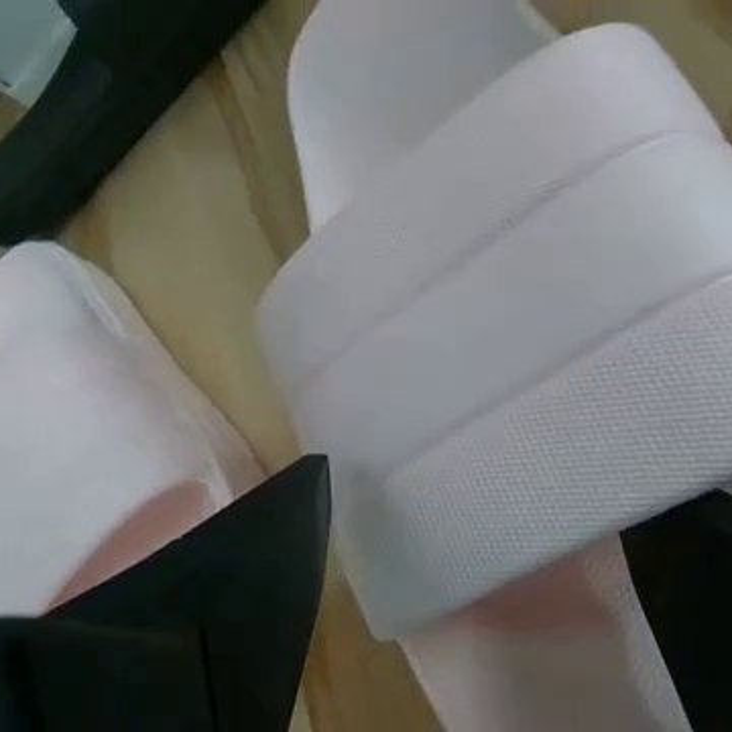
how to center the jaws on the pale pink slide at [572, 346]? left or right, up or down, how much
[millimeters]
Answer:
12 to the right; 24 up
Estimate how far from the lens the pale pink slide at [572, 346] is. [millimeters] Number only.
Answer:
99
